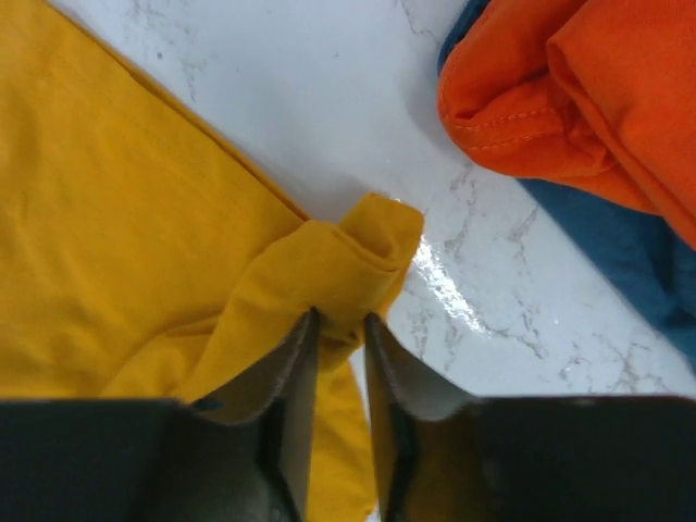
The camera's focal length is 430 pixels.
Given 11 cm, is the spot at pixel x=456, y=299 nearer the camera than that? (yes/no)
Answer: No
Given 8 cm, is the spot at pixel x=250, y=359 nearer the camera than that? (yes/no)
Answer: No
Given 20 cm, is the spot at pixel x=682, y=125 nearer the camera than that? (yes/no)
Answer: Yes
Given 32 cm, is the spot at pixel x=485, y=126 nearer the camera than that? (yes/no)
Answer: Yes
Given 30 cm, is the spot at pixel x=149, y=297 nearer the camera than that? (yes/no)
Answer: Yes
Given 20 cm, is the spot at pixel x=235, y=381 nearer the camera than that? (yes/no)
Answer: Yes
